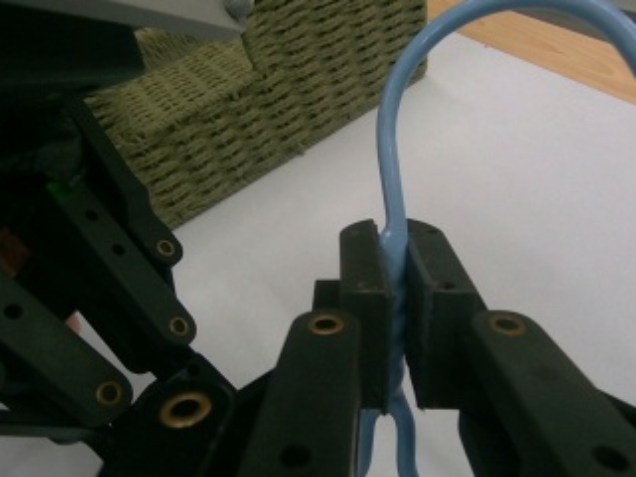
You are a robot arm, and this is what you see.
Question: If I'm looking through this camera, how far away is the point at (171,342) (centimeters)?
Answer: 12.1

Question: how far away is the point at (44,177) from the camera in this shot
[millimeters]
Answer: 121

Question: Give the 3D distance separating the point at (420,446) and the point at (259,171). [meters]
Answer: 0.211

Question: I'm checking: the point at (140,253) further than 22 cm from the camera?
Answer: no

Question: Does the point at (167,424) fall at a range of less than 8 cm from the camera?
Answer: yes

